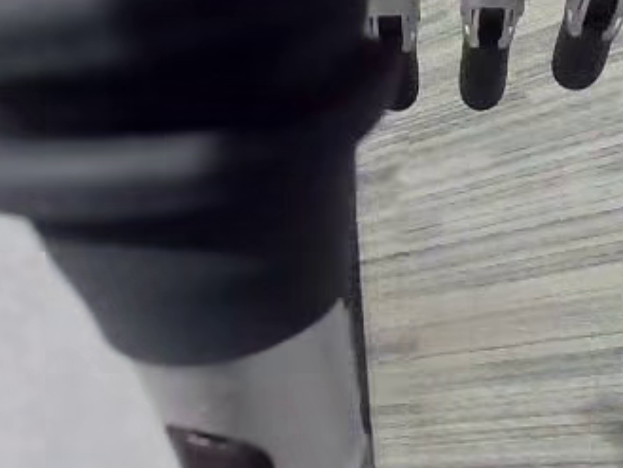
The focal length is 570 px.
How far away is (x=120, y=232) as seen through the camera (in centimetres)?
5.3

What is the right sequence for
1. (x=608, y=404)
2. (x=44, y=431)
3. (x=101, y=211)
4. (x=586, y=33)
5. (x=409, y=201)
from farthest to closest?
(x=409, y=201) > (x=608, y=404) > (x=44, y=431) > (x=586, y=33) > (x=101, y=211)

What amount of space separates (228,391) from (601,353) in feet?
1.831

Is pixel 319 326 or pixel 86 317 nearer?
pixel 319 326

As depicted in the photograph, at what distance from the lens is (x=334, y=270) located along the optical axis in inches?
2.64

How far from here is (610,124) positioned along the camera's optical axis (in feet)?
1.923

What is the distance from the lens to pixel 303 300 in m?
0.063

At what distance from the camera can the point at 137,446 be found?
1.411 ft

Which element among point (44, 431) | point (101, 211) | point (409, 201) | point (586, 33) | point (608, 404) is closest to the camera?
point (101, 211)

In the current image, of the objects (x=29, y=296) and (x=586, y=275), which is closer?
(x=29, y=296)

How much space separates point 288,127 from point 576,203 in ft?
1.996

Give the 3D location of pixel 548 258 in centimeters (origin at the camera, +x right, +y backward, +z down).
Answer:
(25.6, -58.7, 2.6)

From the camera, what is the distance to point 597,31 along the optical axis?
0.450 ft

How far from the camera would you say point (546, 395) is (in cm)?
54.9

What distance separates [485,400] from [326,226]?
0.582 metres

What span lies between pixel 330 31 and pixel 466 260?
62.0 centimetres

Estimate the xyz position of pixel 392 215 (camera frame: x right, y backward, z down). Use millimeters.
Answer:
(105, -721, -25)

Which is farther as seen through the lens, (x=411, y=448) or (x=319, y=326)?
(x=411, y=448)

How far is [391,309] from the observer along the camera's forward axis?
2.245 ft

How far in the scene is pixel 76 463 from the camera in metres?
0.392

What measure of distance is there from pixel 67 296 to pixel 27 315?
29mm

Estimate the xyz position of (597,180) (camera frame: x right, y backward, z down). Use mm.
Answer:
(307, -578, -58)

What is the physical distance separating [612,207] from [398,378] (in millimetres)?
304
